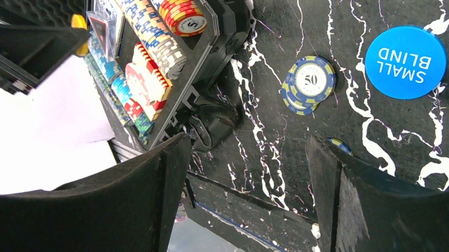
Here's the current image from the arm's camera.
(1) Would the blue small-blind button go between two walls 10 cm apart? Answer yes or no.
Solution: Yes
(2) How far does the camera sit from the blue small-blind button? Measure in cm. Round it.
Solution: Depth: 17 cm.
